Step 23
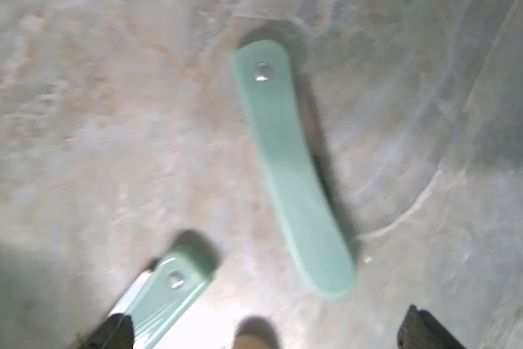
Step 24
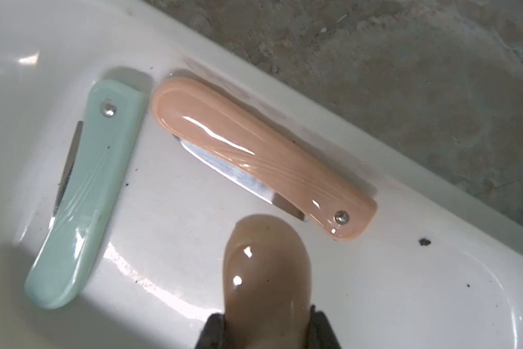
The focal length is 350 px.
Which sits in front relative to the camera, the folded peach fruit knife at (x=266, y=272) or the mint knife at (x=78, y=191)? The folded peach fruit knife.
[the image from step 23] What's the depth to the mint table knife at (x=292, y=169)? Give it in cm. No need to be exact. 14 centimetres.
